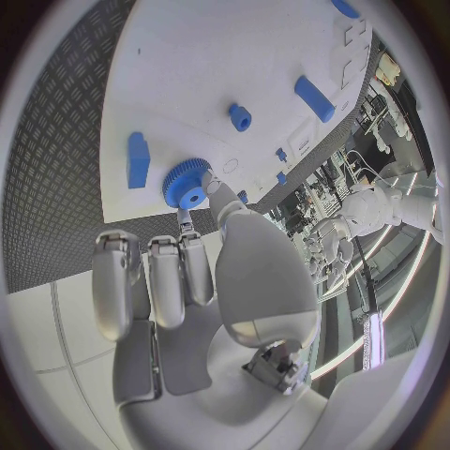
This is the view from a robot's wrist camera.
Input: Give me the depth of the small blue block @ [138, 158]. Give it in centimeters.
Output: 6.0 cm
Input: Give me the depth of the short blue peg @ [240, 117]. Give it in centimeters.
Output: 7.4 cm
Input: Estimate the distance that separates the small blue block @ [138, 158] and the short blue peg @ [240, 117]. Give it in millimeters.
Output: 69 mm
